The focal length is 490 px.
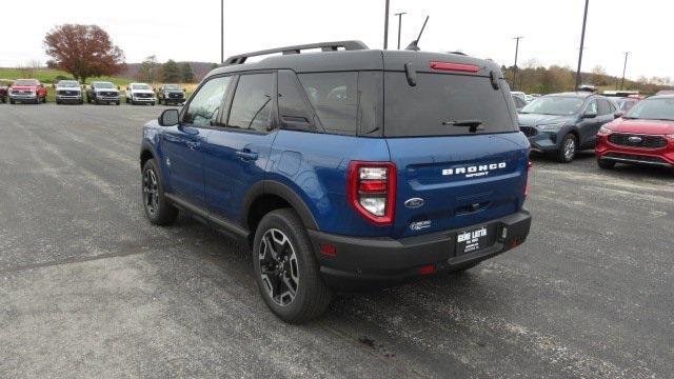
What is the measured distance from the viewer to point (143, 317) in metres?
3.46

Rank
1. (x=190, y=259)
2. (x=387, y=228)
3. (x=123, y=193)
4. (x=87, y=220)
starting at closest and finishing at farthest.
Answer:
(x=387, y=228) → (x=190, y=259) → (x=87, y=220) → (x=123, y=193)

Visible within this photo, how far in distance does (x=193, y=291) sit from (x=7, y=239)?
8.40ft

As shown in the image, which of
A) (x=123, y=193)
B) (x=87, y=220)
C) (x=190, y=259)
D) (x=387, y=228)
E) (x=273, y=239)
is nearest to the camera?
(x=387, y=228)

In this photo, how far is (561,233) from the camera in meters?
5.74

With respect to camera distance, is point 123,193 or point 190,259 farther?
point 123,193

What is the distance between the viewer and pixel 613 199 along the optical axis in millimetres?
7699

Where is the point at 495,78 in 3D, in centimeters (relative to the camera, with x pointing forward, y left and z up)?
(357, -115, 81)

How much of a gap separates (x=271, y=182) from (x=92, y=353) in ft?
4.97

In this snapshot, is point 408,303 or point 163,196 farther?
point 163,196

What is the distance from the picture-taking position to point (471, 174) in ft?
10.3

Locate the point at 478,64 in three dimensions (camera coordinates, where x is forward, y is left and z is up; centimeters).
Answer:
(350, -101, 89)

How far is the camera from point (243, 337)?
321 centimetres

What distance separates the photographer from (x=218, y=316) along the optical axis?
11.4ft

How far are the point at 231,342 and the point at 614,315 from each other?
109 inches

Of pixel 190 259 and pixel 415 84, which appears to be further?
pixel 190 259

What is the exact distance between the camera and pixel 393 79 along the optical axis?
2.97m

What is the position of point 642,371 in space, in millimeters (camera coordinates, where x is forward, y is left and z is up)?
(2916, -1814, -1077)

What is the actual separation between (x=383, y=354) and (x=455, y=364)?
43 cm

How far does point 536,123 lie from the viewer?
1176cm

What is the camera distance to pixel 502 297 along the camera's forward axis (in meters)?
3.92

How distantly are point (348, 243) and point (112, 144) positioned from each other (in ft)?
38.0

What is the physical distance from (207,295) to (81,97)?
36.5 meters
